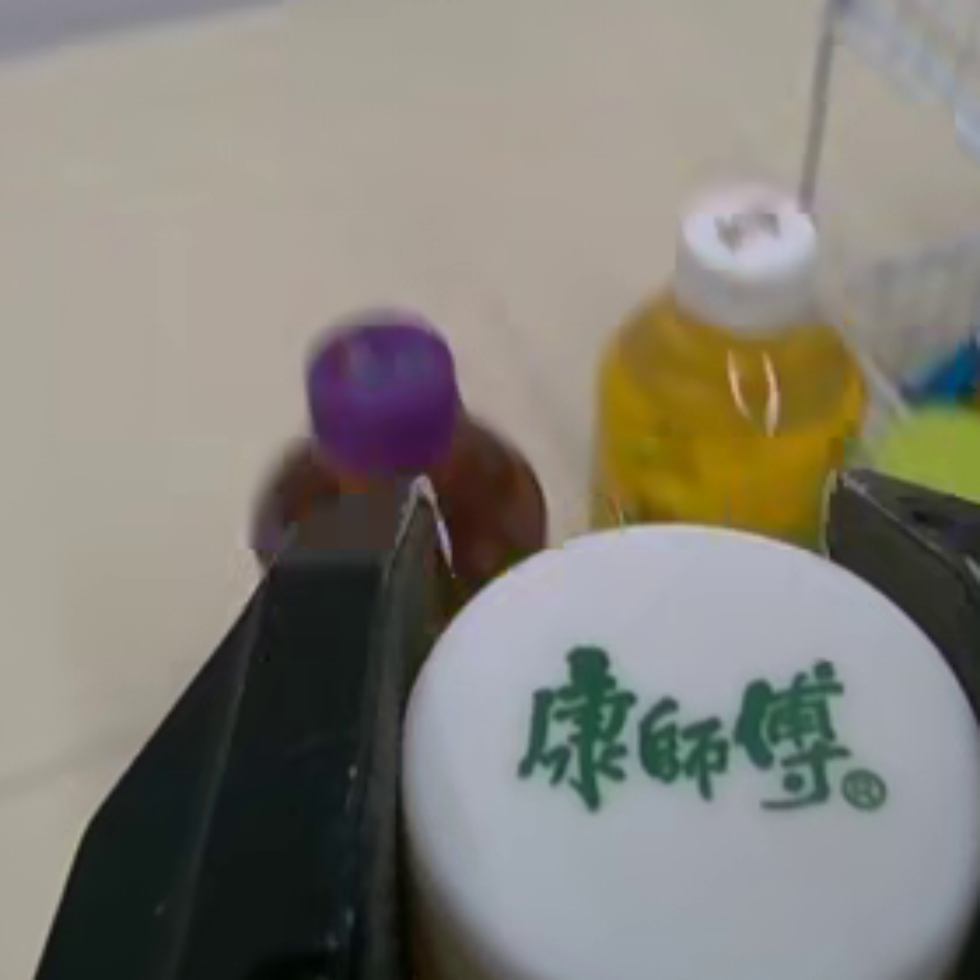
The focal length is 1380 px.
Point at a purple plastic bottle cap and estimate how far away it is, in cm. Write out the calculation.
Location: (379, 372)
Edges: (309, 397), (456, 397)
Apparent span = 456 − 309 = 147 px
Physical span ≈ 2.8 cm
Distance from the camera = focal length × physical span ÷ apparent span = 1380 × 2.8 ÷ 147 = 26.3 cm
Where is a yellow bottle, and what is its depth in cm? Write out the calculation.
Location: (729, 383)
Edges: (609, 349), (860, 374)
Apparent span = √((860 − 609)² + (374 − 349)²) = 252 px
Physical span ≈ 5.6 cm
Distance from the camera = focal length × physical span ÷ apparent span = 1380 × 5.6 ÷ 252 = 30.7 cm
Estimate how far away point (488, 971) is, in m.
0.07
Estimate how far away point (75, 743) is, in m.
0.38
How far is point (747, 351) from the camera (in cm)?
29.8
